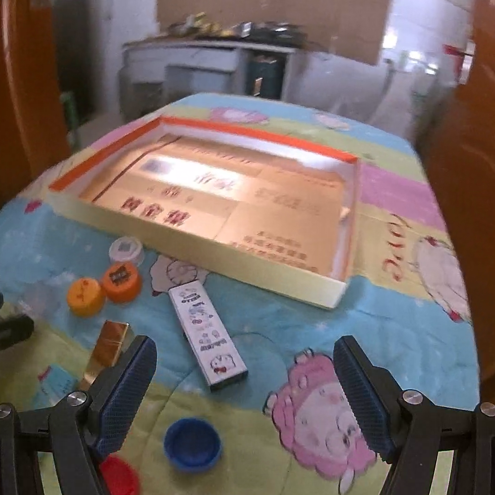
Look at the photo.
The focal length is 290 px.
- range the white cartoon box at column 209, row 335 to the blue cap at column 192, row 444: 6.8 cm
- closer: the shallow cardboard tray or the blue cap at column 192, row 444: The blue cap
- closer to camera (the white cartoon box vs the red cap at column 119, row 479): The red cap
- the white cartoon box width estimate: 2.5 cm
